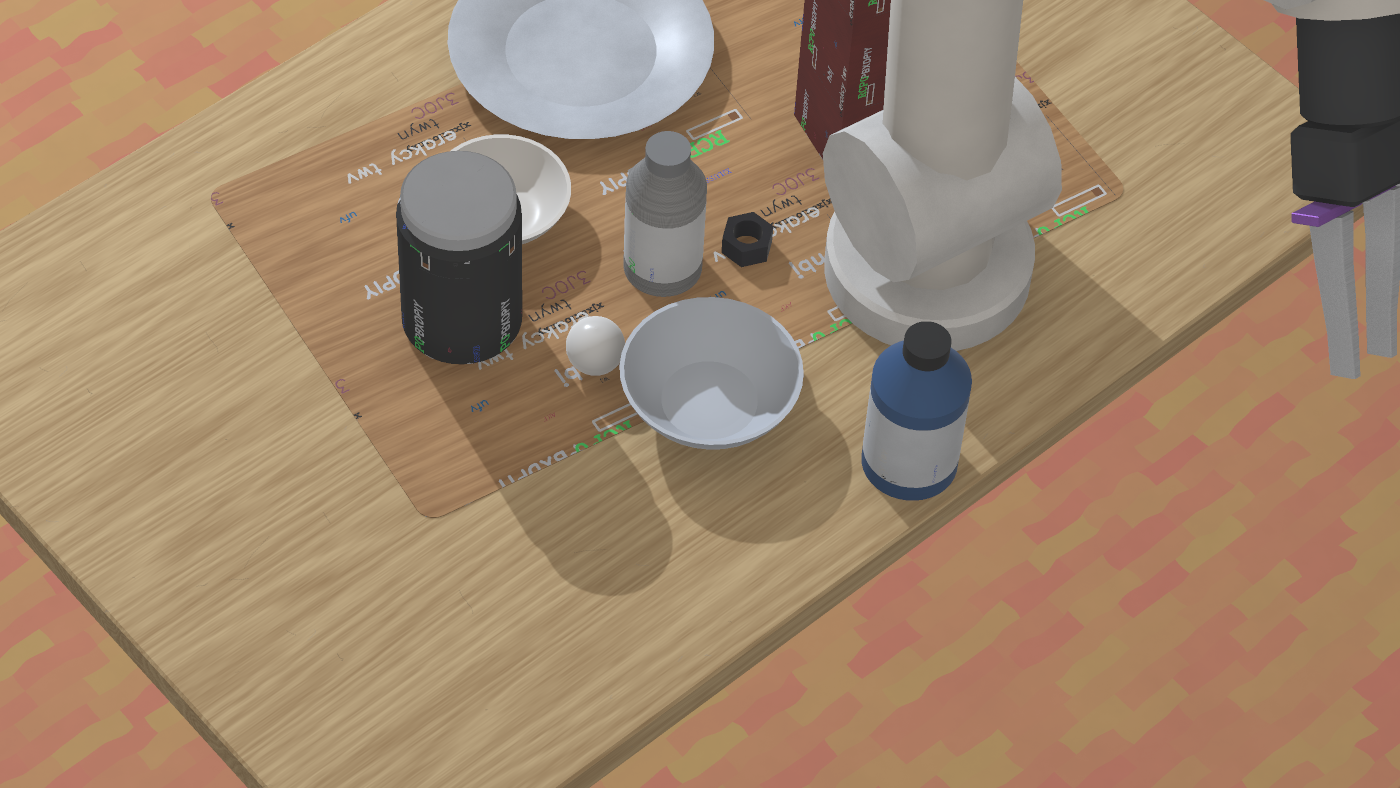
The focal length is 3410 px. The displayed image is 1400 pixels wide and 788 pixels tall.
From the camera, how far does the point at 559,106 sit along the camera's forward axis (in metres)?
2.425

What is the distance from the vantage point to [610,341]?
2.265 m

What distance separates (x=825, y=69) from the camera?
234.6 centimetres

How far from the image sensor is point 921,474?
7.279 ft

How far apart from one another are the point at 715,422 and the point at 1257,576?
930mm

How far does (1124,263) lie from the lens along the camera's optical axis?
2.368 m

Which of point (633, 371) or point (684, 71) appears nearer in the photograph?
point (633, 371)

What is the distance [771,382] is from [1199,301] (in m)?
0.310

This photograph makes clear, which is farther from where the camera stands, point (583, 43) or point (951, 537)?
point (951, 537)

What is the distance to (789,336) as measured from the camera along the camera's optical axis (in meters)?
2.270

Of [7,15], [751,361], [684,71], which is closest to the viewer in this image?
[751,361]

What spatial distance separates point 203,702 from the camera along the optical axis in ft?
6.993

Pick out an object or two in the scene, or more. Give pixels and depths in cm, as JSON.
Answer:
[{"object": "plate", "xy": [581, 61], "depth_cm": 245.3}, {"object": "nut", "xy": [747, 250], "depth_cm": 233.9}]

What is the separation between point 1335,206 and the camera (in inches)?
72.92

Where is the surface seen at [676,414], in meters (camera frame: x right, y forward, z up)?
(-0.016, 2.271, -0.014)

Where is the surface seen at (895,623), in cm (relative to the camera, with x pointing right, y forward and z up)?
(17.2, 300.3, -20.2)

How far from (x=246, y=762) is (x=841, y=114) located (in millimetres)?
613

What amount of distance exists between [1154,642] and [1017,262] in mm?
771
